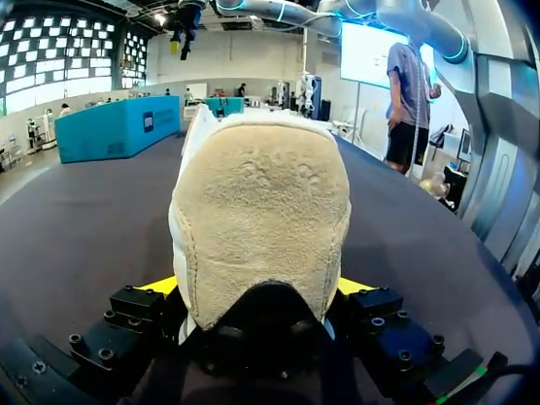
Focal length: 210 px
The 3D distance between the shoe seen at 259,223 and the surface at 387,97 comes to 3.770 m.
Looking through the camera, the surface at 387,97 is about 2.729 m away.
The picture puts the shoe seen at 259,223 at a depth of 0.065 m.
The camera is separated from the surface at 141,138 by 0.426 m.
